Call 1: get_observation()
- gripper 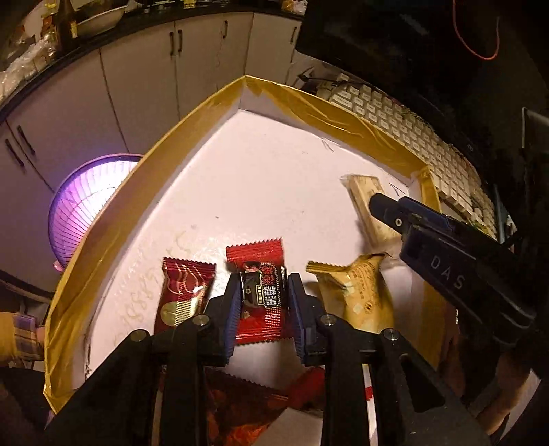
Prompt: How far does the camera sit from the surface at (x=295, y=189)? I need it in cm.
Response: 17.1 centimeters.

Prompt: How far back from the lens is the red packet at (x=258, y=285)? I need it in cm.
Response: 11.4 centimeters.

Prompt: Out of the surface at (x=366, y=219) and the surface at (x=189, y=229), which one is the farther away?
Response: The surface at (x=366, y=219).

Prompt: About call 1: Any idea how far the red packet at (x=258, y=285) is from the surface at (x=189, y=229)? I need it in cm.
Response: 6.1 centimeters.

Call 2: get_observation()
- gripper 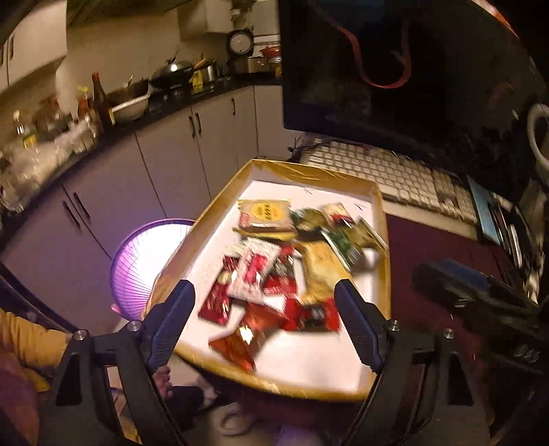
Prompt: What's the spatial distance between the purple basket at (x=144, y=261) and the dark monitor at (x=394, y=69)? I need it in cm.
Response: 73.5 centimeters.

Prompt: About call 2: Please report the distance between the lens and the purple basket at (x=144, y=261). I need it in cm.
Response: 50.5 centimeters.

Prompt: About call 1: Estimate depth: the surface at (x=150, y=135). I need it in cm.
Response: 87.6 centimeters.

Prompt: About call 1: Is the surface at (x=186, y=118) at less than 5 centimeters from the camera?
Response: No.

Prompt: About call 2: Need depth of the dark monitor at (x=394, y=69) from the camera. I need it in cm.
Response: 26.0 centimeters.

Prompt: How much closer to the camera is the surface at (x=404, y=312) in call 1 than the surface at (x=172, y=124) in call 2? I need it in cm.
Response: 75.3 centimeters.

